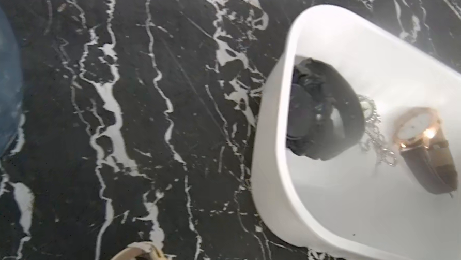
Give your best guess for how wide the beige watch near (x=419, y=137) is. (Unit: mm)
43
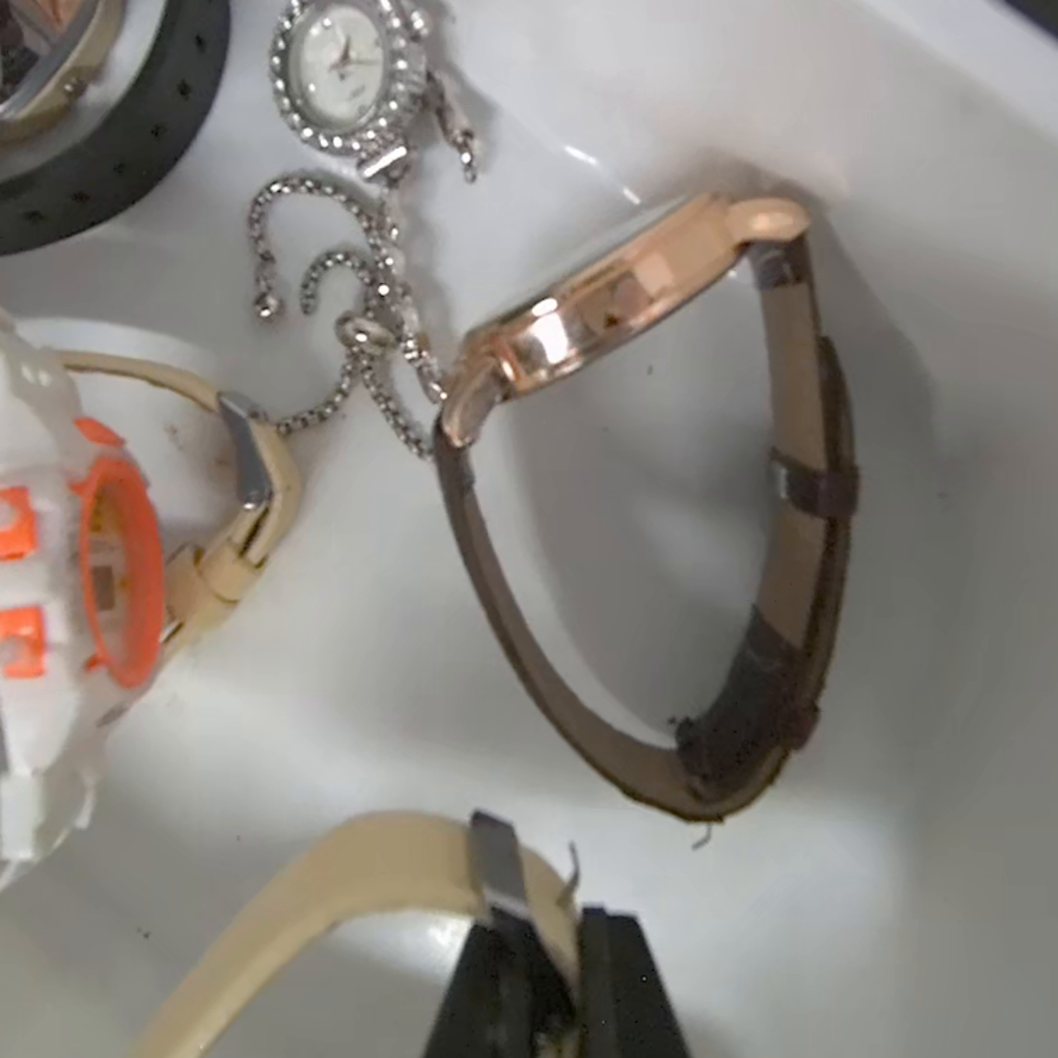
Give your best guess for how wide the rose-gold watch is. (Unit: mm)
52
